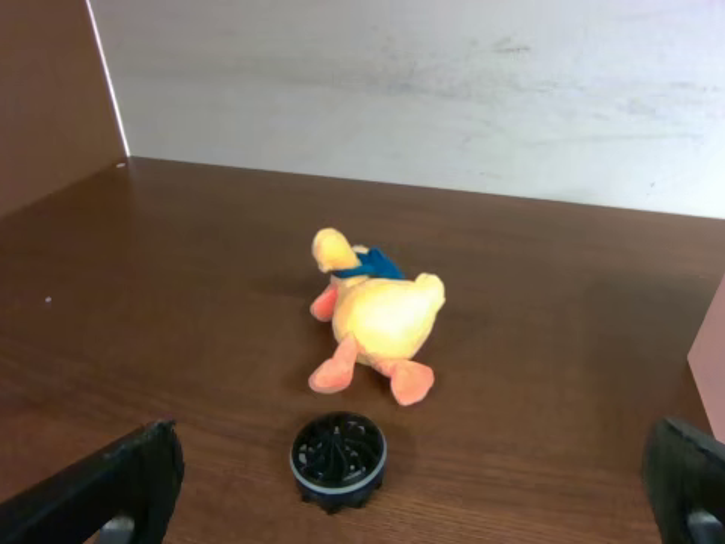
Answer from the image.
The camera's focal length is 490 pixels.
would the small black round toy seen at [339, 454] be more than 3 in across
No
